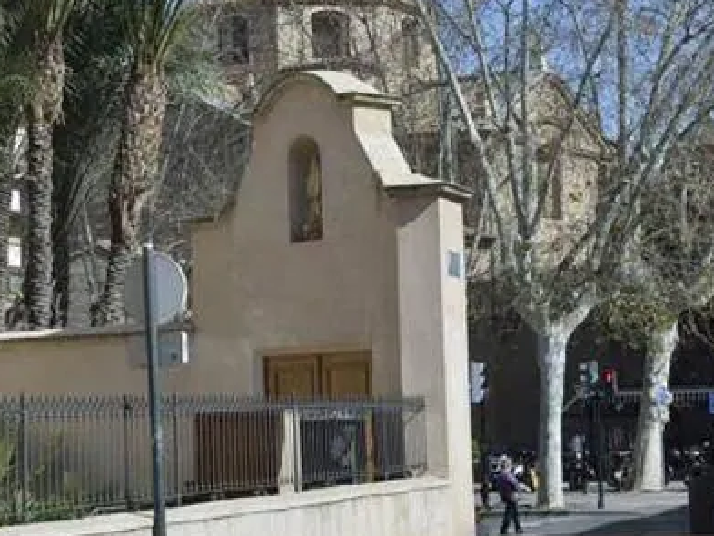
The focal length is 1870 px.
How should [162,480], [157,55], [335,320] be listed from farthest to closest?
[157,55]
[335,320]
[162,480]

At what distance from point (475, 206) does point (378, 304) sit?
59.8 feet

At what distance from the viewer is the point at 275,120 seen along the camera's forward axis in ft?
79.0

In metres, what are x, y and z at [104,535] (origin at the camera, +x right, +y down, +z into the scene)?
(-2.21, 2.34, 16.37)

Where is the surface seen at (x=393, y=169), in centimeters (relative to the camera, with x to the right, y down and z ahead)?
(45, -122, 2321)

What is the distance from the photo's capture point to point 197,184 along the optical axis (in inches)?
1671

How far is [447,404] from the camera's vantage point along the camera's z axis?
22694 mm

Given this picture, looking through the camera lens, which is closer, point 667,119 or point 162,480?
point 162,480

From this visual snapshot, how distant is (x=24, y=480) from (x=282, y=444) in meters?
4.15

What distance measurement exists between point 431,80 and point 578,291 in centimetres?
501

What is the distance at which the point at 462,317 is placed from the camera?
23101mm

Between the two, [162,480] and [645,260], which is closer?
[162,480]

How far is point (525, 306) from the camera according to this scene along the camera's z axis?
34865mm

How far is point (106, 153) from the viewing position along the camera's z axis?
1366 inches

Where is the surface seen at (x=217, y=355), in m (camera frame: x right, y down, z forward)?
(-1.80, 1.12, 24.11)

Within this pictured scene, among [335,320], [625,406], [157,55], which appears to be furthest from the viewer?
[625,406]

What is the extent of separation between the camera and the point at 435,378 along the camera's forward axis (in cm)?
2258

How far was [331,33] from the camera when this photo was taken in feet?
125

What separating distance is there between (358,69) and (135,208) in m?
8.79

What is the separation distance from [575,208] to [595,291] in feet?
28.9

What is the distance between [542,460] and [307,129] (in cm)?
1470

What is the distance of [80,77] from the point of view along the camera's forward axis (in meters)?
31.5

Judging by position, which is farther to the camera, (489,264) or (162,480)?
(489,264)
